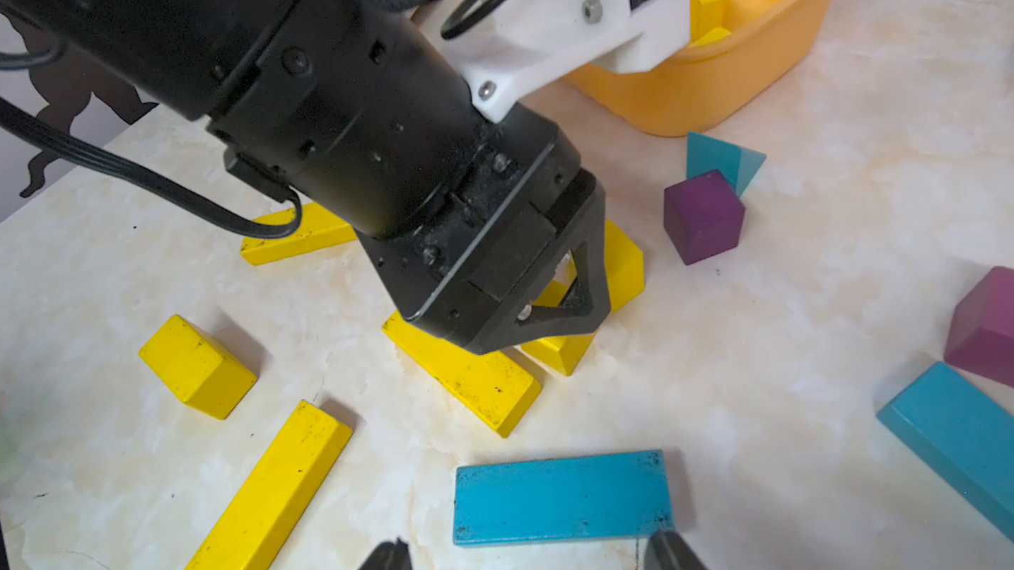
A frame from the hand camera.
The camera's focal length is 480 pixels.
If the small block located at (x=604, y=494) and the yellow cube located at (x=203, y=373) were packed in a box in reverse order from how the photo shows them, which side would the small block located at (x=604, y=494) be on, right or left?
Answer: left
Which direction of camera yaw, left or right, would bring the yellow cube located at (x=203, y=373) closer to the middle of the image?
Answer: left
